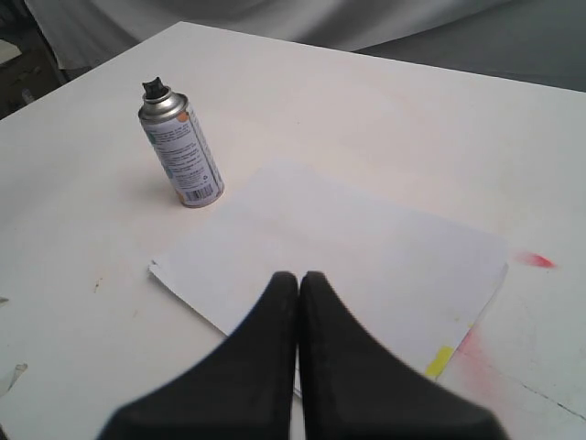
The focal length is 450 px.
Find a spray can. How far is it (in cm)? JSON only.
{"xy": [168, 118], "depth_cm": 48.2}
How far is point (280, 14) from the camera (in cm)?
120.0
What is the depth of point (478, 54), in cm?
94.3
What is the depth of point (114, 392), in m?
0.412
